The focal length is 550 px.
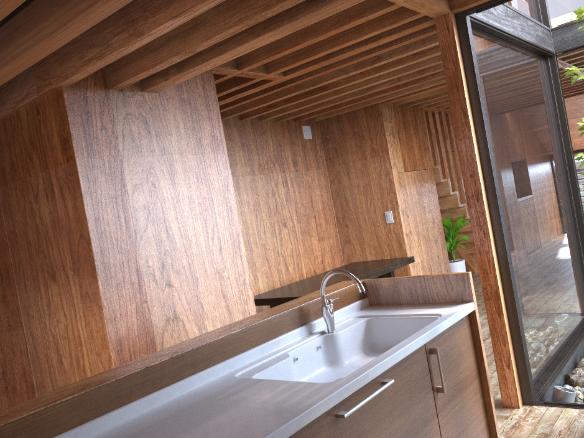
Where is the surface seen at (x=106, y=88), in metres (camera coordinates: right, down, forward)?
(-0.92, -0.65, 2.76)

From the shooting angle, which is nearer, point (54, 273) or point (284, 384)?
point (284, 384)

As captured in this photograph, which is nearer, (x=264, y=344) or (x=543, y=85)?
(x=264, y=344)

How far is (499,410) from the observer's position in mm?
3154

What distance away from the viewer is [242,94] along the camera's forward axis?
166 inches

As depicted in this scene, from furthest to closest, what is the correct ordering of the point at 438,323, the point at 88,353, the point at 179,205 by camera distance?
the point at 179,205, the point at 88,353, the point at 438,323

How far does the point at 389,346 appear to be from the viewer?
8.10ft

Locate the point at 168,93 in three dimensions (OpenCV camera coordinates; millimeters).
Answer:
(-682, -691, 3055)

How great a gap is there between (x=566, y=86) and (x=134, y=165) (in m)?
6.10

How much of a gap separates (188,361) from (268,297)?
2.47 m

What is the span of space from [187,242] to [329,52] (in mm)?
1511

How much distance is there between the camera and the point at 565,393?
3.17m

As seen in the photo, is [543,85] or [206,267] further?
[543,85]

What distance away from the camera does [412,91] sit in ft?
17.6

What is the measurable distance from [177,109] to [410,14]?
4.62ft

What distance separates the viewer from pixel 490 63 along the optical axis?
356 centimetres

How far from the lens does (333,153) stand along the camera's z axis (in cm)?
622

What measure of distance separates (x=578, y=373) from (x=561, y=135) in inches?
79.5

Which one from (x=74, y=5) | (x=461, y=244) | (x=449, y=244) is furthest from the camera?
(x=461, y=244)

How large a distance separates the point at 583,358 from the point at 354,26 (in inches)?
111

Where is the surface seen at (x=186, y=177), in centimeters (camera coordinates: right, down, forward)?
(-59, -23, 308)

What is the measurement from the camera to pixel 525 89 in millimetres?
4097

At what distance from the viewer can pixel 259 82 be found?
4.06 metres
